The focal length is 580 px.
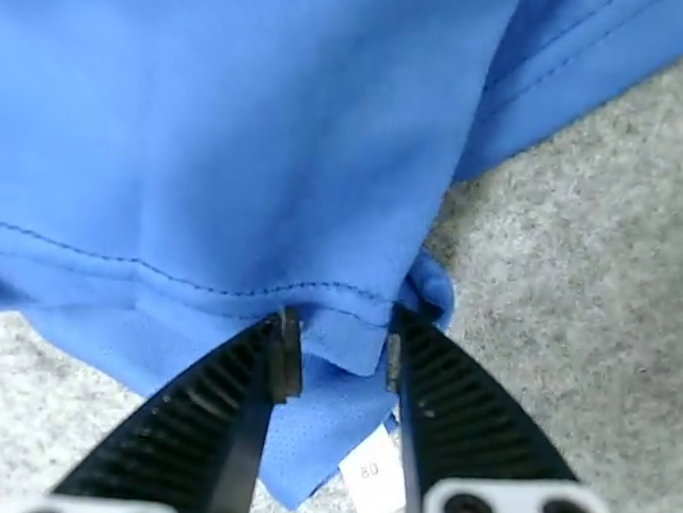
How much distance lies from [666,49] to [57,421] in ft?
0.579

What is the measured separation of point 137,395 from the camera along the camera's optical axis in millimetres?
161

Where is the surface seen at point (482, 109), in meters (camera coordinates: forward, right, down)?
(0.126, 0.030, -0.032)

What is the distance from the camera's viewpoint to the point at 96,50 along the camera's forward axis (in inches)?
4.68

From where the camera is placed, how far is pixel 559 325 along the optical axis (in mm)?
149

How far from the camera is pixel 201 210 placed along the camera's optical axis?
0.128 metres

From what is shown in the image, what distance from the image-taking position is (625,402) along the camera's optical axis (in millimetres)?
156

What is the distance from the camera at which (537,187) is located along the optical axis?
13.7 centimetres

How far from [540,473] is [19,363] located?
0.137 m

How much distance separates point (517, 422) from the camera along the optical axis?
0.306 feet

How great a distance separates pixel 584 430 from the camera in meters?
0.159

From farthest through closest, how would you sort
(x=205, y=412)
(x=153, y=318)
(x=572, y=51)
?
(x=153, y=318) > (x=572, y=51) > (x=205, y=412)

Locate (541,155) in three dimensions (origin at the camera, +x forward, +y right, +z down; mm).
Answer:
(134, 45, -23)

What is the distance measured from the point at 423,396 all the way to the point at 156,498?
0.044m

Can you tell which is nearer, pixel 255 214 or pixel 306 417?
pixel 255 214

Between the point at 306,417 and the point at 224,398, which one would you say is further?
the point at 306,417

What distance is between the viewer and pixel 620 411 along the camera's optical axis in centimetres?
15.7

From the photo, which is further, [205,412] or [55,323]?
[55,323]

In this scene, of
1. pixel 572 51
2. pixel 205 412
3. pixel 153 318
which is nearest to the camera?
pixel 205 412

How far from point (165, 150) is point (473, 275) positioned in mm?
78

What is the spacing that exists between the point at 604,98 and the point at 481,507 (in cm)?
8.9

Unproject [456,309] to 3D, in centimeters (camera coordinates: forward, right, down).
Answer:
(14.8, 2.9, 1.3)

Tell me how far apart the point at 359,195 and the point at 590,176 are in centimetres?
5.4
